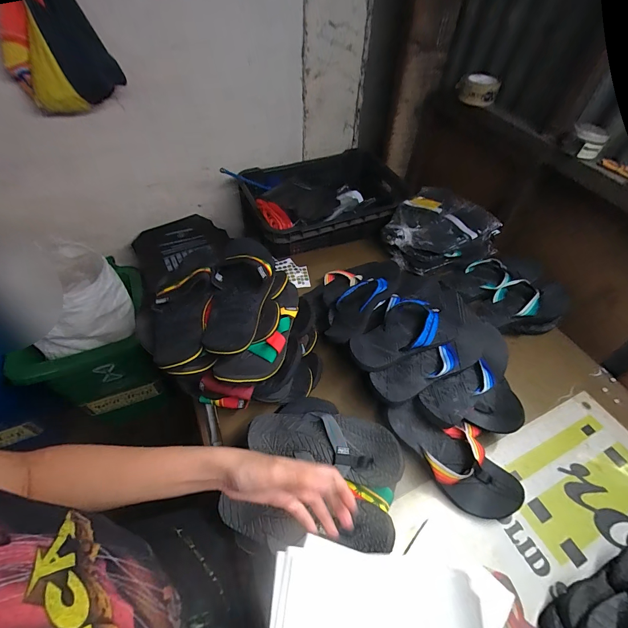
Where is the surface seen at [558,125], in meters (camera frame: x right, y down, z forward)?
(0.551, -0.425, 0.733)

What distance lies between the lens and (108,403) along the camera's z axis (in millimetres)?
1211

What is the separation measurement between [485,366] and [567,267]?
39.2cm

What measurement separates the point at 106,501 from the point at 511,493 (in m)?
0.60

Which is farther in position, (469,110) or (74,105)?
(469,110)

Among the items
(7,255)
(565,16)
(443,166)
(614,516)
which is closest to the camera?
(614,516)

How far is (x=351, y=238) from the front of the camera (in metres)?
1.05

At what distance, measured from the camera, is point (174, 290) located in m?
0.60

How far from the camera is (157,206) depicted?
3.819 ft

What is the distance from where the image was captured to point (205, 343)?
0.53m

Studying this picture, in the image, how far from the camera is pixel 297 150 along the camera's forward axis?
3.930 ft

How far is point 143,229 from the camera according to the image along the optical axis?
3.935 feet

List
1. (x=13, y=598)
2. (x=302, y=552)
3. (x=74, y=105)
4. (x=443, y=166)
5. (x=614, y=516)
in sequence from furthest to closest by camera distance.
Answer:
(x=443, y=166) → (x=74, y=105) → (x=614, y=516) → (x=302, y=552) → (x=13, y=598)

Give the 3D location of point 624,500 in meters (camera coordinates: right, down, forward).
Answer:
(0.558, 0.335, 0.585)

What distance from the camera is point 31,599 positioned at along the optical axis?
6.24 inches

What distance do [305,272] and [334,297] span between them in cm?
16.5

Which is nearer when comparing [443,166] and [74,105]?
[74,105]

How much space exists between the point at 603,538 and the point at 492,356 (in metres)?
0.34

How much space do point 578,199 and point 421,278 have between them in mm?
392

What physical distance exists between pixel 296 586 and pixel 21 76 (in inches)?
45.51

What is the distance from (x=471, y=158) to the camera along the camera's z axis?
114.9 cm

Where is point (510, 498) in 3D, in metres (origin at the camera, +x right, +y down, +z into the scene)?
(0.332, 0.312, 0.548)

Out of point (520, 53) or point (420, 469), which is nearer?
point (420, 469)
